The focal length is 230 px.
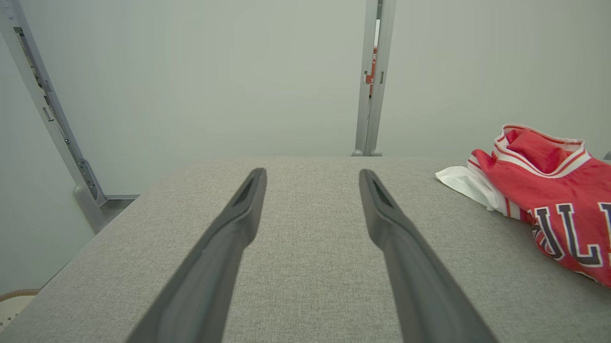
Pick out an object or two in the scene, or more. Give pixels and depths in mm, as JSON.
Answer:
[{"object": "upright grey metal post", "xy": [381, 54], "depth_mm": 675}, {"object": "crumpled red basketball jersey", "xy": [549, 190], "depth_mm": 243}]

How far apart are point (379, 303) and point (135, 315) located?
221 millimetres

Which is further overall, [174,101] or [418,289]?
[174,101]

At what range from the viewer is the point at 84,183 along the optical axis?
2.110 ft

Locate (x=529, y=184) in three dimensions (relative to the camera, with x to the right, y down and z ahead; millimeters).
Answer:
(254, 23, 256)

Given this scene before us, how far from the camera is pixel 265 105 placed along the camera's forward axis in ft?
2.42

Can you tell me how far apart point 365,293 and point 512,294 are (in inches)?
5.38

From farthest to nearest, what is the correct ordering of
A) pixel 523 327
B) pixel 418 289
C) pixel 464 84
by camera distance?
pixel 464 84 > pixel 523 327 > pixel 418 289

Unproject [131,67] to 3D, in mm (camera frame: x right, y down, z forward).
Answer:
(-517, -287, 675)

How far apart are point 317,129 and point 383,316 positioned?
62.9cm

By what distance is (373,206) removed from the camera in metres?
0.09

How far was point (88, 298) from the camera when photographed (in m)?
0.22

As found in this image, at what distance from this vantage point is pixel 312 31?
25.43 inches

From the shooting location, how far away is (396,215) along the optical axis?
0.08m

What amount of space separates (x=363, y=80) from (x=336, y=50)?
0.397 ft

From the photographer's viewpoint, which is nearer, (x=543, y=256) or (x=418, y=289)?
(x=418, y=289)

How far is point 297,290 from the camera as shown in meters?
0.22

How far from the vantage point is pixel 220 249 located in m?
0.07
